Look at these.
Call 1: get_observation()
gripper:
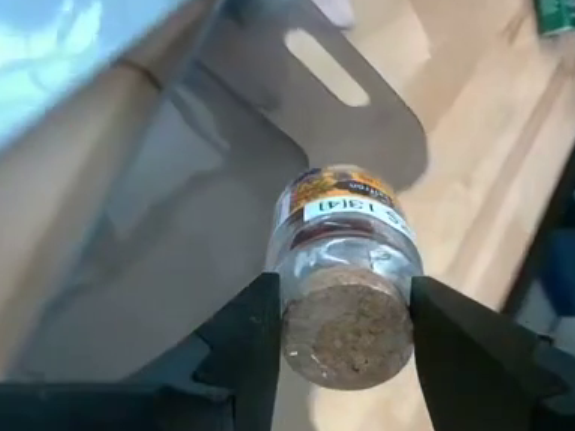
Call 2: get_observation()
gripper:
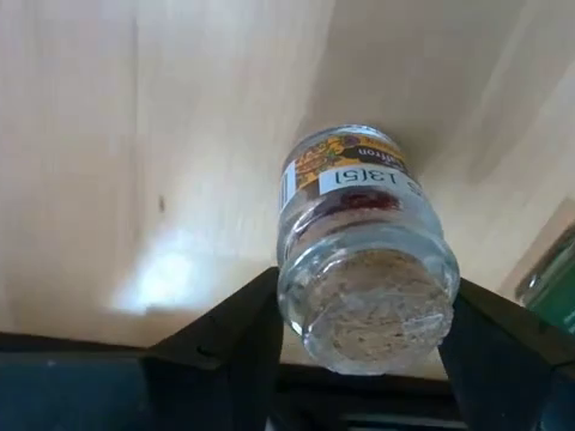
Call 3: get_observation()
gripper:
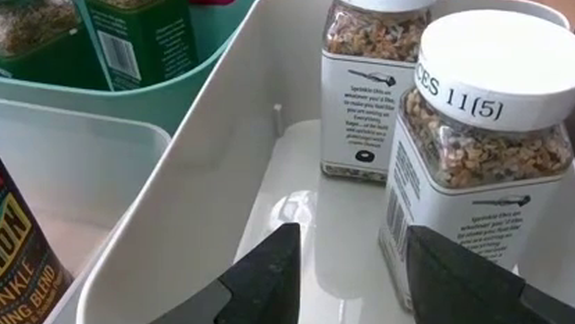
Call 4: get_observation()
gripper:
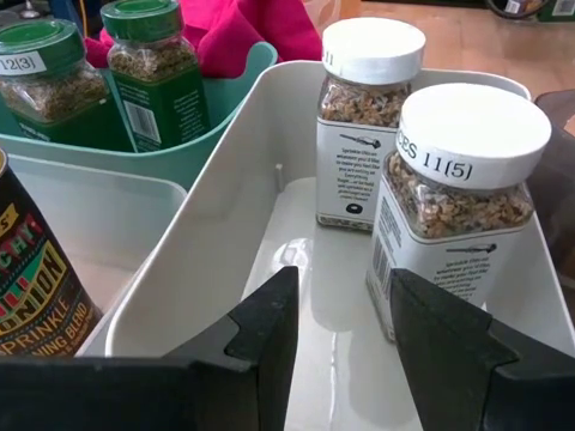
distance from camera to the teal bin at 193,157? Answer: It's about 7.0 inches away.
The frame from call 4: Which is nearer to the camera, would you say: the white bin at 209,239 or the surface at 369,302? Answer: The white bin at 209,239 is closer.
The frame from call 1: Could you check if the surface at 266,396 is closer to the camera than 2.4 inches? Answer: no
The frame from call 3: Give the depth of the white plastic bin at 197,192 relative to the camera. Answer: 6.6 inches.
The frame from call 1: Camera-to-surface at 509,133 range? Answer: Maybe 19.2 inches.
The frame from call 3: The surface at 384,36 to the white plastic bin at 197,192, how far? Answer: I get 3.7 inches.
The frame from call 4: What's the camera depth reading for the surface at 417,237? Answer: About 5.4 inches.
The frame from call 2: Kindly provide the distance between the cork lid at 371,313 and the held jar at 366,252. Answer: They're about 0.5 inches apart.
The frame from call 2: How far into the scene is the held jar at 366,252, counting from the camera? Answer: I'd say 3.0 inches.
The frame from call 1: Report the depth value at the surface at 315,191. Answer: The camera is 5.1 inches from the surface at 315,191.
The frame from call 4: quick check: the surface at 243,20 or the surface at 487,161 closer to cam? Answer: The surface at 487,161 sits closer.
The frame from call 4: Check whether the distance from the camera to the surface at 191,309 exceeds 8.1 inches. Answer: no
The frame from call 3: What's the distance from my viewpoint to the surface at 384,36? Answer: 7.0 inches.
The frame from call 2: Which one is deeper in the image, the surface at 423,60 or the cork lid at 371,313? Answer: The surface at 423,60 sits farther back.
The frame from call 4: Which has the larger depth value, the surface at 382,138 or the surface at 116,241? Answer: The surface at 116,241, by depth.
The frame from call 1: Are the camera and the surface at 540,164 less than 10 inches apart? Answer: no
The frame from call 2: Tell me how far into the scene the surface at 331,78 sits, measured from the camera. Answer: Depth: 4.1 inches.
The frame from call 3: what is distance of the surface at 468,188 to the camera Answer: Close to 5.3 inches.
